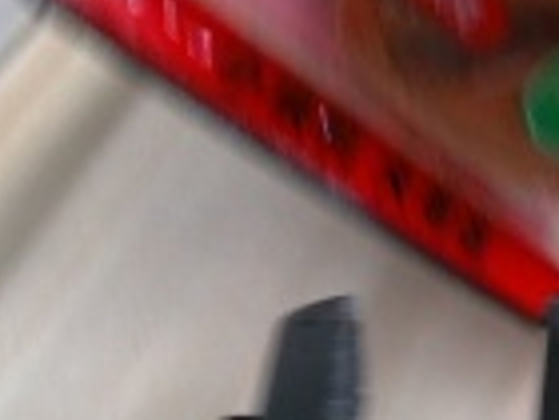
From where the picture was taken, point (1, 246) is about 6.8 inches away.
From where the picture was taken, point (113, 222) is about 7.0 inches away.
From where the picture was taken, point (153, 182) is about 7.2 inches away.
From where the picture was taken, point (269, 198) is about 7.2 inches away.
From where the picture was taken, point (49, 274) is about 6.7 inches away.
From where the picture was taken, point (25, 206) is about 7.0 inches away.
